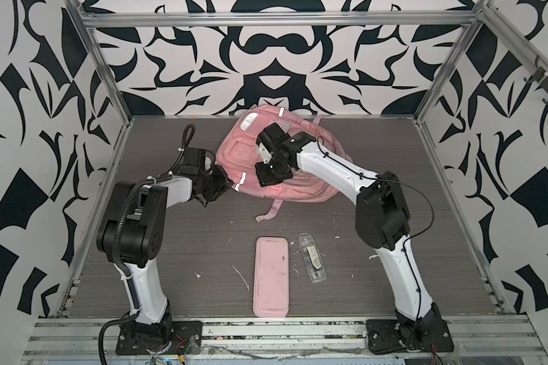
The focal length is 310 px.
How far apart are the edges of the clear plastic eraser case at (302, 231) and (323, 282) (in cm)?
14.5
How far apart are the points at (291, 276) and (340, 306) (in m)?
0.14
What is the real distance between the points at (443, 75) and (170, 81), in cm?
98.7
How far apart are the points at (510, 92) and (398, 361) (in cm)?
75.3
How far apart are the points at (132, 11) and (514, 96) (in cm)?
111.4
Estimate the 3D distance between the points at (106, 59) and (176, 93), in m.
0.26
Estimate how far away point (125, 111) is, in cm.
124.1
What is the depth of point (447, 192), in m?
1.08
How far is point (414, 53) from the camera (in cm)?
108.2
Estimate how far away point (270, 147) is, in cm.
80.6
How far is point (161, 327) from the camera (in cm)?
65.9
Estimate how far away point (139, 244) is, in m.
0.51
